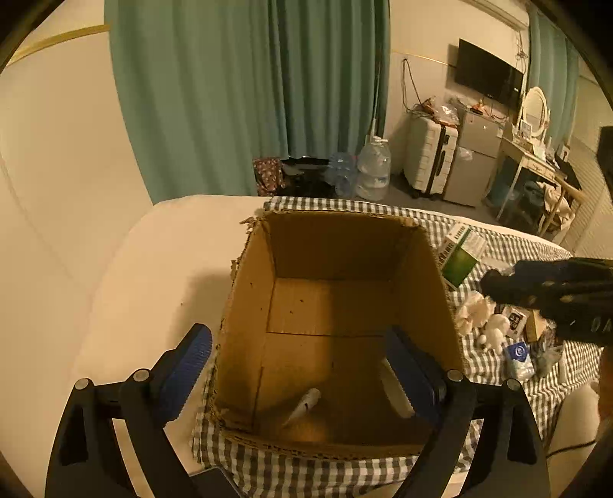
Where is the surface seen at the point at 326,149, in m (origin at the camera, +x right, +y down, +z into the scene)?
(0.248, -0.984, 1.910)

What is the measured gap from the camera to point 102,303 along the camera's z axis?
1.180ft

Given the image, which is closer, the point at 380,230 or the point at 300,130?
the point at 380,230

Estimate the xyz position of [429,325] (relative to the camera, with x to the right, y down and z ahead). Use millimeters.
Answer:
(156, 77, 242)

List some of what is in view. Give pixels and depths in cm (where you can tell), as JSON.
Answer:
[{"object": "open cardboard box", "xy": [337, 306], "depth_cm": 35.6}, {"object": "grey-checked cloth", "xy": [306, 471]}, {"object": "white tube", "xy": [304, 406], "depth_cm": 25.1}, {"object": "suitcase", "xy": [428, 157], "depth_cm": 137.1}]

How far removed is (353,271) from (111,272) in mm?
513

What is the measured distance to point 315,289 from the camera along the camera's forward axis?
37.9 cm

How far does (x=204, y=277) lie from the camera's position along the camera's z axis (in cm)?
40.6

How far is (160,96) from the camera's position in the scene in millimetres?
501

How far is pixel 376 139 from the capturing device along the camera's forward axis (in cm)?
134.0

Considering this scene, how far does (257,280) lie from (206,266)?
0.18 metres

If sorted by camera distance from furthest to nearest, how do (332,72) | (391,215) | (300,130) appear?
(300,130)
(332,72)
(391,215)

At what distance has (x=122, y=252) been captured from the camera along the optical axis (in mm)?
445

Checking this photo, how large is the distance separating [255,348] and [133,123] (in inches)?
26.47

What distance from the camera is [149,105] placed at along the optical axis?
48.3 cm

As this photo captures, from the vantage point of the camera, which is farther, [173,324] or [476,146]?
[476,146]

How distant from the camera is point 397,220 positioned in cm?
30.1

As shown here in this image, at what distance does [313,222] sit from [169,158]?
24.55 inches
